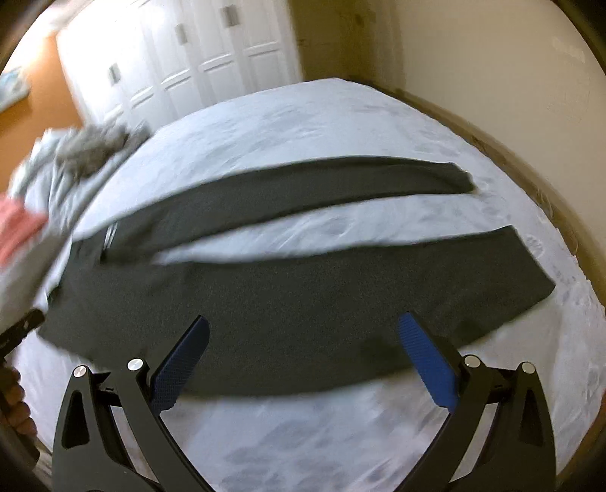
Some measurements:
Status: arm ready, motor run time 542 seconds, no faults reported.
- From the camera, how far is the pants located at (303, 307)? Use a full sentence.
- From the viewpoint of this photo, the pants located at (303, 307) is 0.207 meters away.
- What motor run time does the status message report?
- The reported motor run time is 542 seconds.
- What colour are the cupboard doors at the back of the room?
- White
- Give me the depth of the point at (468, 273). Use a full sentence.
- In camera coordinates, the point at (468, 273) has a depth of 0.193 meters.
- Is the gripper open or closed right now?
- The gripper is open.
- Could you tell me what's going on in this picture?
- A gripper is held over a bed with a pale patterned sheet, where a dark pair of pants is spread out, with cupboard doors in the background.
